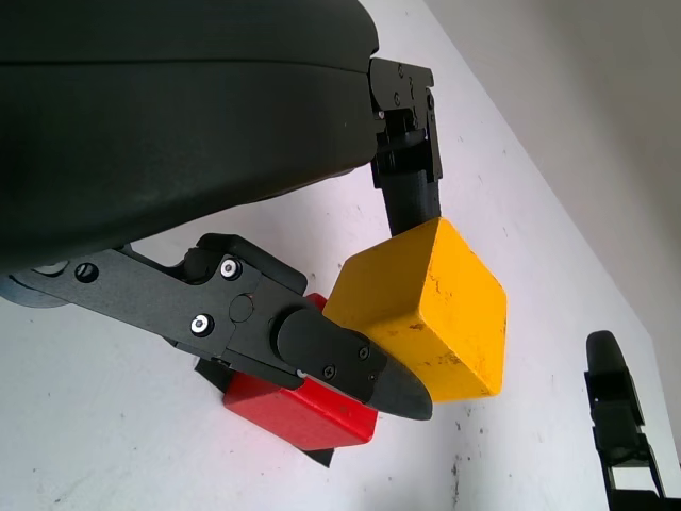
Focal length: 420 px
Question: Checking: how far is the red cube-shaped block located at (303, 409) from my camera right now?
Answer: 151 mm

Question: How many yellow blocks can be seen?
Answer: Just one.

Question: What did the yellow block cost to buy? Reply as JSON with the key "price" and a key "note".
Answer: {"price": null, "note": "The photo can't show what the block cost."}

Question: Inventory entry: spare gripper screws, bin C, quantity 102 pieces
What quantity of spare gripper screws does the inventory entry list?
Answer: 102 pieces

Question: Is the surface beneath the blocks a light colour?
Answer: Yes, the surface is whitish.

